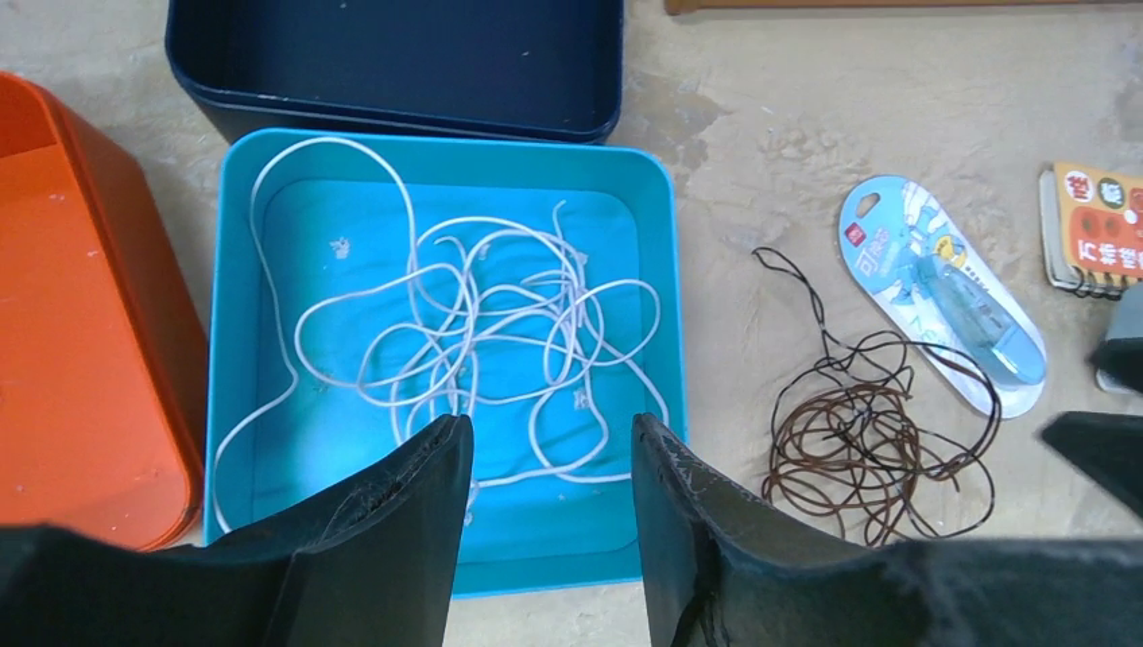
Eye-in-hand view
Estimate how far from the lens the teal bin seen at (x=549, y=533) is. approximately 279 mm
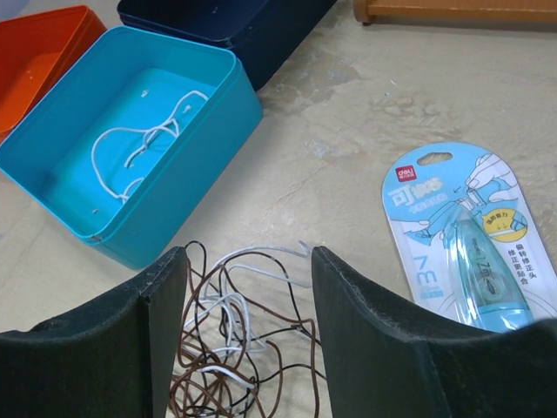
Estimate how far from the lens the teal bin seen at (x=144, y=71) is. approximately 421 mm
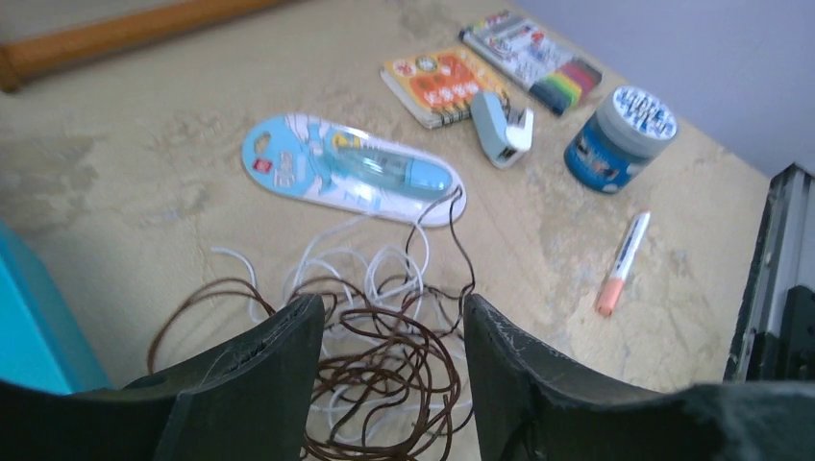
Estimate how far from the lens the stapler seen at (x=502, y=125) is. approximately 341 mm
